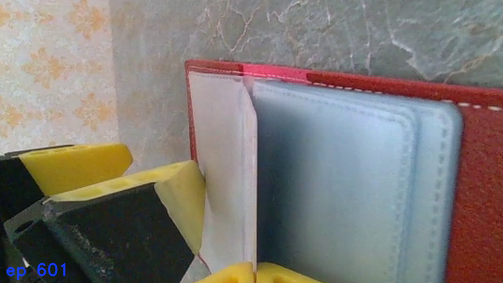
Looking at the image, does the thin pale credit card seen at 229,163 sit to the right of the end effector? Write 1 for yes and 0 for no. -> 0
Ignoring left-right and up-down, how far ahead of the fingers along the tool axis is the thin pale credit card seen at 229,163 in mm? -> 61
